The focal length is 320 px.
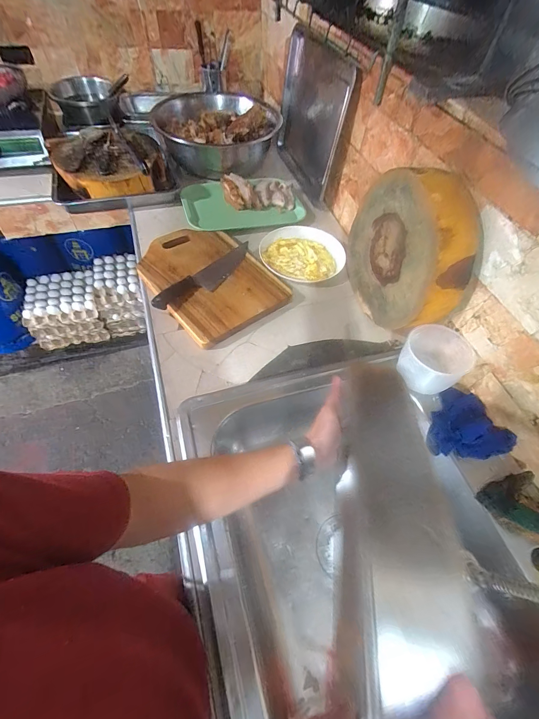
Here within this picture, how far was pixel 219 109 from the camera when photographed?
118.9cm

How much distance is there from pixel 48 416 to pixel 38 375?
0.273 meters

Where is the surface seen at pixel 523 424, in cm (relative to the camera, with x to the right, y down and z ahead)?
(43.0, 11.1, 53.5)

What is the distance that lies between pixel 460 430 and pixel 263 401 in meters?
0.353

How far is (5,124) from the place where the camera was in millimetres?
1051

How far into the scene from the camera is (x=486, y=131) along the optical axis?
0.479m

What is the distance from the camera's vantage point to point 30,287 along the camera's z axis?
1.473m

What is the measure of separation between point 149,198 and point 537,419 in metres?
1.078

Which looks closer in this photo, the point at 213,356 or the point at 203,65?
the point at 213,356

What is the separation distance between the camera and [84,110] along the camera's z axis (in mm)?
1287

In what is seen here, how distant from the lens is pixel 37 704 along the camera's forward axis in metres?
0.165

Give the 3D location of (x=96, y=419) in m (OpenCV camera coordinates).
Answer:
(-0.827, 0.288, 1.509)

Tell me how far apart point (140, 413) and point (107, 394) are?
0.205 meters

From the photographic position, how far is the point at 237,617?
0.469m

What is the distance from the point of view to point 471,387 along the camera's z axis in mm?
616

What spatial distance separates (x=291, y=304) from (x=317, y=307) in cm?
6.4

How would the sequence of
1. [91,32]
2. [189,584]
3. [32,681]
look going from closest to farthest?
[32,681] → [189,584] → [91,32]

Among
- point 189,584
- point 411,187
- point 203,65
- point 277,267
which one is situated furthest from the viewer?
point 203,65

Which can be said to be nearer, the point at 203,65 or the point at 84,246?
the point at 203,65

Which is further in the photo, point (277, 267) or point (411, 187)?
point (277, 267)

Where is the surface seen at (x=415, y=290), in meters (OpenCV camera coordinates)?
(0.264, -0.125, 0.569)

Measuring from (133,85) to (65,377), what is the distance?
1439mm

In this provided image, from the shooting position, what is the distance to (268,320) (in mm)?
720
